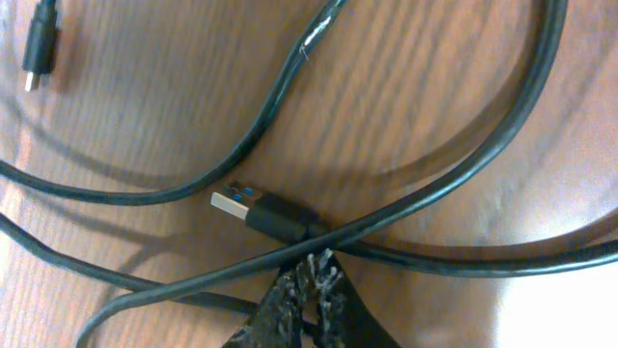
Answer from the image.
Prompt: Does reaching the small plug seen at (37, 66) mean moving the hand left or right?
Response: left

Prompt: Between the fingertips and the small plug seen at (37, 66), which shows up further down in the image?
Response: the fingertips

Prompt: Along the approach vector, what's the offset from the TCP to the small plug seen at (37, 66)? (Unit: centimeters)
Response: 6 cm

